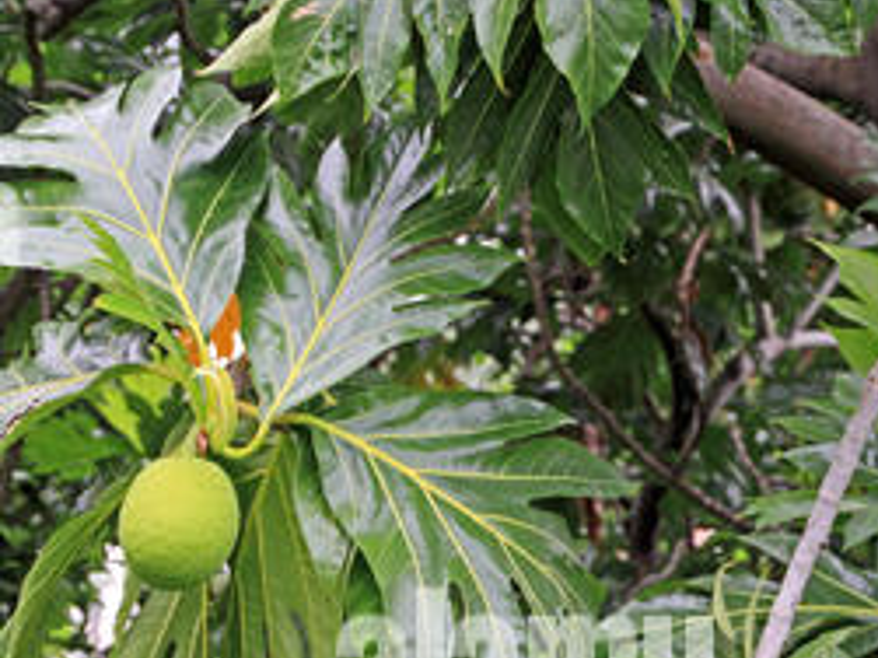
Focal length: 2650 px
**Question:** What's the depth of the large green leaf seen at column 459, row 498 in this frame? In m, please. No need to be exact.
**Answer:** About 2.5 m.

